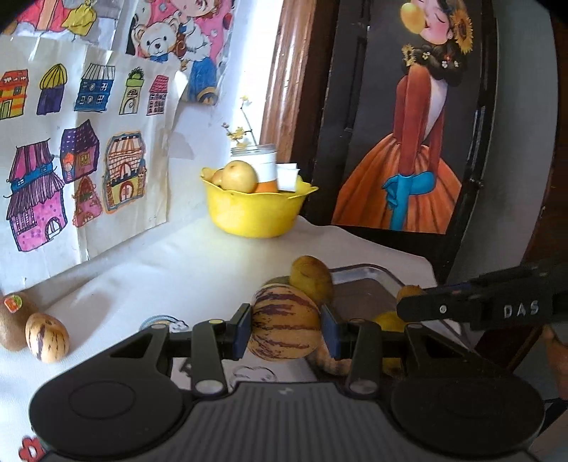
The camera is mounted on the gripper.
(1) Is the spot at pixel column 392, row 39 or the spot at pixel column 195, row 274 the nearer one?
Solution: the spot at pixel column 195, row 274
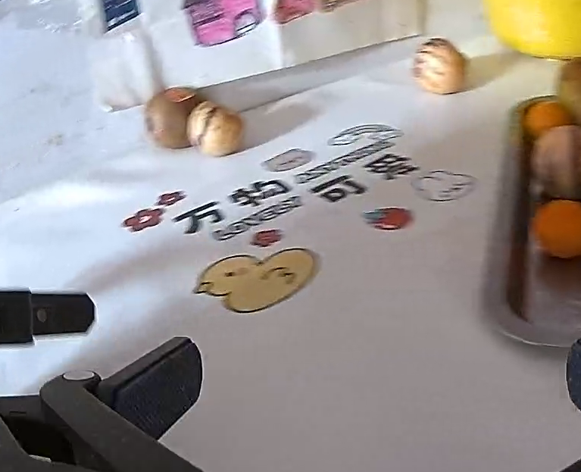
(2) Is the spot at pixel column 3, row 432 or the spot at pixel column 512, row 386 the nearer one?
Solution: the spot at pixel column 3, row 432
